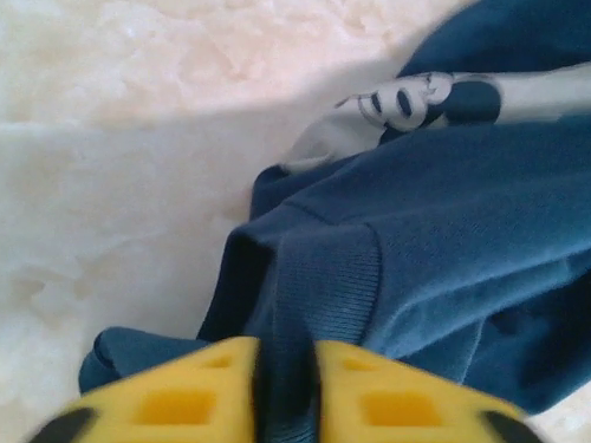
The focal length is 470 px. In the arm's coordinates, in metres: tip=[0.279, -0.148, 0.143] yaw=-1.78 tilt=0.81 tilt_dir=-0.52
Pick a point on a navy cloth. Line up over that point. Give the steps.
Navy cloth: at (493, 256)
Where the gripper would land: (288, 362)
Gap right in the image ≈ 0.050 m
Gap up in the image ≈ 0.023 m
Image right, in the arm's axes = (cos(yaw), sin(yaw)) = (cos(-1.78), sin(-1.78)) = (-0.208, -0.978)
Image up, in the arm's axes = (-sin(yaw), cos(yaw)) = (0.978, -0.208)
Move = gap right × image right + gap up × image up = 0.050 × (-0.208, -0.978) + 0.023 × (0.978, -0.208) = (0.012, -0.054) m
Goal = tip + move = (0.279, -0.148) + (0.012, -0.054) = (0.291, -0.202) m
Distance to move = √(0.012² + (-0.054)²) = 0.055 m
Lined up before moving (within 0.02 m)? 0.055 ≥ 0.02, so no
